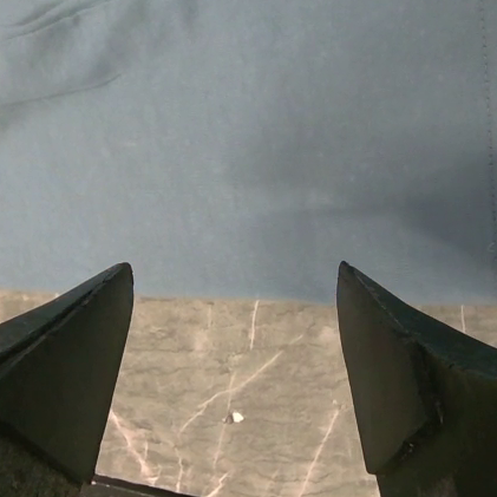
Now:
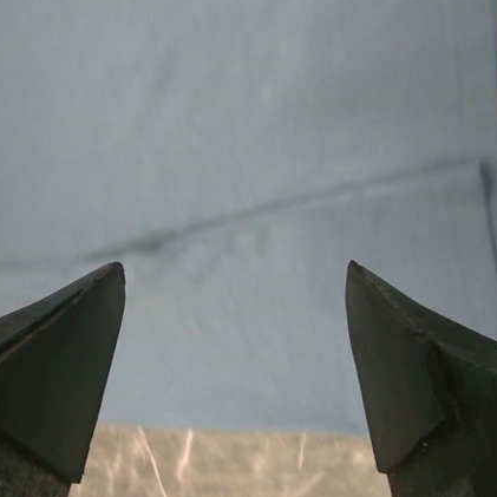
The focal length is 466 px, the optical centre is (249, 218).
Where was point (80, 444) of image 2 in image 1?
on the gripper
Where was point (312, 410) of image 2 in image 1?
[266, 268]
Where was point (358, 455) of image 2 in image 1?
[326, 330]
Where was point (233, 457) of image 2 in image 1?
[167, 332]
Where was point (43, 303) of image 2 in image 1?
on the gripper
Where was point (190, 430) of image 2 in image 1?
hidden
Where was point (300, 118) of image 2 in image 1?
out of view
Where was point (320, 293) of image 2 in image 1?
[277, 86]
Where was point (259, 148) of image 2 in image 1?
out of view
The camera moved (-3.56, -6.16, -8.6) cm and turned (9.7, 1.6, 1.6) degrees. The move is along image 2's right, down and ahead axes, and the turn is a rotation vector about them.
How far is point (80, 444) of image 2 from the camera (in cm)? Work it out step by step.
Same point in image 1: it moves with the camera, so can't triangulate
Estimated depth ≈ 11.2 cm
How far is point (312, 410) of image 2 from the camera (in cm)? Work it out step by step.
Same point in image 1: (266, 268)
Lens distortion: small
With the camera's turn undone = (266, 268) rotated by (-9.7, -1.6, -1.6) degrees = (256, 350)
Parallax in y = 350 − 410 = -60 px
Pixels from centre = 350 − 218 = 132 px
Depth = (focal length × move down − pixels from centre × move ahead) ÷ parallax = (466 × (-6.16) − 132 × (-8.6)) ÷ (-60) = (-2870.56 − (-1135.2)) ÷ (-60) = -1735.36 ÷ (-60) = 28.9 cm
